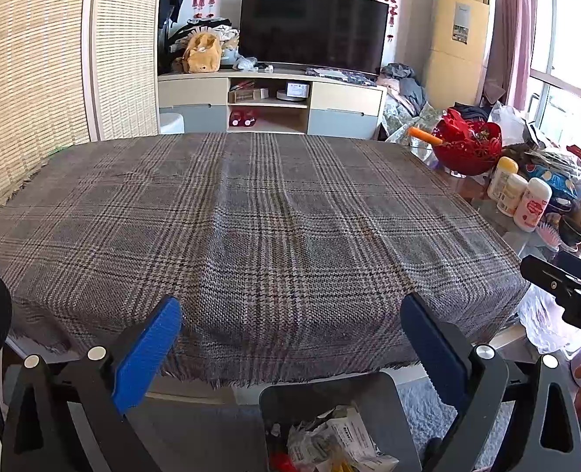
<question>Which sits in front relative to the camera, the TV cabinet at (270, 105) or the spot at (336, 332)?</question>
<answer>The spot at (336, 332).</answer>
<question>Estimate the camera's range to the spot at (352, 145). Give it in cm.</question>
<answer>62.8 cm.</answer>
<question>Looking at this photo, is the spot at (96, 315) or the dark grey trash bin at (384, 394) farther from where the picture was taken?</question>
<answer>The dark grey trash bin at (384, 394).</answer>
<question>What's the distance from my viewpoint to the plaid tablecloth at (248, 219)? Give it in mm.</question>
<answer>352 mm.</answer>
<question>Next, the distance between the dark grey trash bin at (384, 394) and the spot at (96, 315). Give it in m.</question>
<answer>0.375 m.</answer>
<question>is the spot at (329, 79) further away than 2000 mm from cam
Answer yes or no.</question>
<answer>No.</answer>
